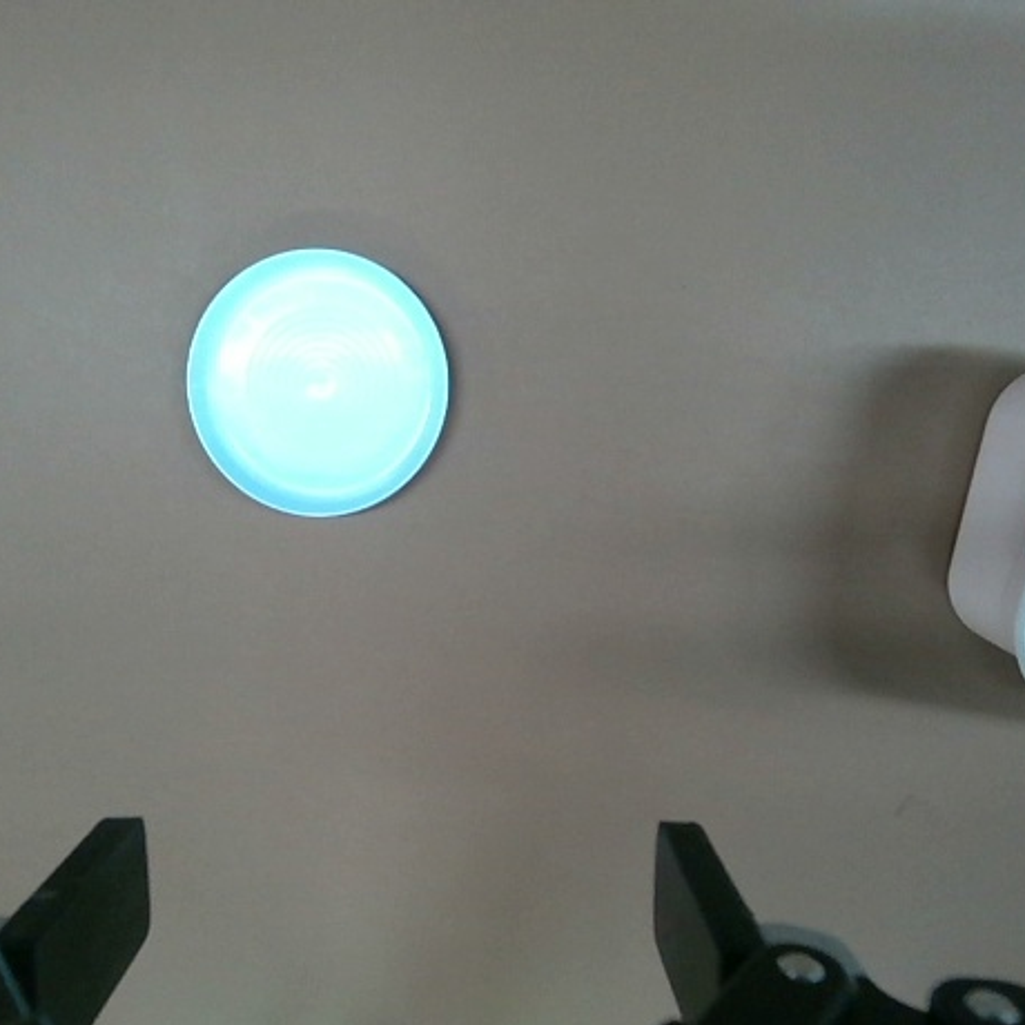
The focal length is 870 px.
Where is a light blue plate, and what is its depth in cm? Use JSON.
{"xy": [317, 377], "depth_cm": 61.4}
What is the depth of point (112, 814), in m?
0.68
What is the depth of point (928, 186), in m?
0.58
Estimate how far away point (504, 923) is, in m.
0.68
